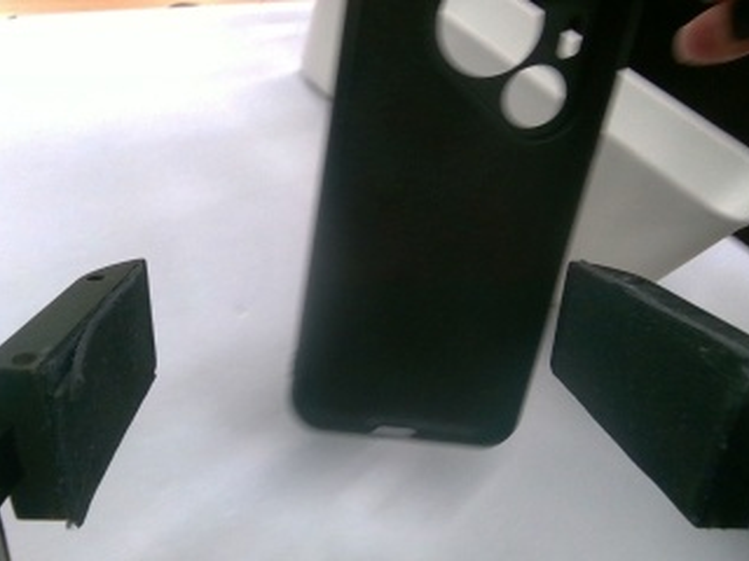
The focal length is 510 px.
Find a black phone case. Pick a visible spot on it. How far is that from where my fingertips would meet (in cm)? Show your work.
Where the fingertips would meet: at (347, 289), depth ≈ 11.2 cm
Black phone case: at (452, 195), depth ≈ 14.2 cm
Forward = object depth - fingertip depth = 14.2 - 11.2 = 3.0 cm
Right of the fingertips ≈ 3.2 cm
Down from the fingertips ≈ -2.6 cm
Total distance = √(forward² + right² + down²) = √(3.0² + 3.2² + (-2.6)²) = 5.1 cm
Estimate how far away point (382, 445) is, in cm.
21.1
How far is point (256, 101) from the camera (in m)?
0.335
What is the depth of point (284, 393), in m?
0.212
